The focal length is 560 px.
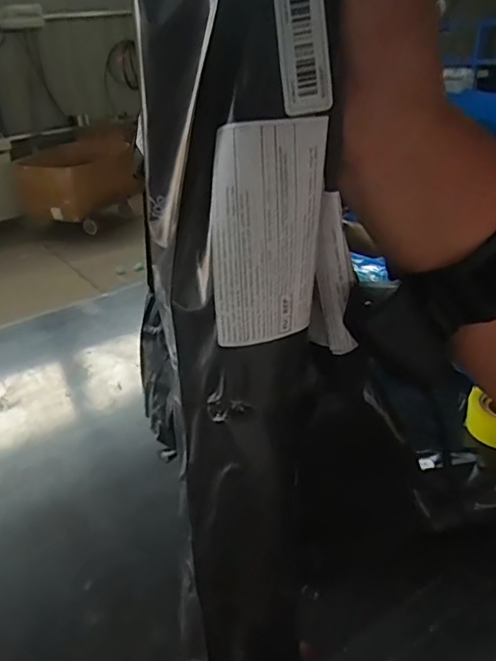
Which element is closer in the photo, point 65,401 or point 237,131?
point 237,131

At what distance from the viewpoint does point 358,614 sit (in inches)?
24.19

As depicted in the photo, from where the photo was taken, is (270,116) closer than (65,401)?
Yes

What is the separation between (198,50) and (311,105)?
5.5 centimetres

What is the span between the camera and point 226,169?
0.811ft

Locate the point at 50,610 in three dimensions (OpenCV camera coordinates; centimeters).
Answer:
(-24.4, 34.7, 66.6)

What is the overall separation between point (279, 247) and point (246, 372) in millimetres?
66

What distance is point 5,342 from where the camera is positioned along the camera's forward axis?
1.293 m

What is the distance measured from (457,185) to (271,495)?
194mm

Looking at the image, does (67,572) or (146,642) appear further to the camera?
(67,572)

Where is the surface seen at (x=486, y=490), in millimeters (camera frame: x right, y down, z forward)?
(308, 207, 713)

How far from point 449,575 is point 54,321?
3.376ft

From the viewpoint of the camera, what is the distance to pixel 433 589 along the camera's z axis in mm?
644

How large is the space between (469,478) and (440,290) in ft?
1.727

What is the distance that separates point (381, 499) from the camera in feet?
2.339

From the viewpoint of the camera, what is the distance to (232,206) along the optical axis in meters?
0.252

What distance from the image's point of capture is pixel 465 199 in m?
0.269

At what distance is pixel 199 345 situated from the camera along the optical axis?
278 mm

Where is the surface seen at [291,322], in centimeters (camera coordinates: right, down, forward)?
(2.2, -0.4, 27.9)

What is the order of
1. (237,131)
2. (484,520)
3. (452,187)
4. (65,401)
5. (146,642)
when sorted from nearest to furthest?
(237,131) < (452,187) < (146,642) < (484,520) < (65,401)

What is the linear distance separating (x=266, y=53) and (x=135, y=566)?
2.122ft

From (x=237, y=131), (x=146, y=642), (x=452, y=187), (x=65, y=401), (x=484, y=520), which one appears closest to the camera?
(x=237, y=131)

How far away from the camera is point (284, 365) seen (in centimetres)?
29.3
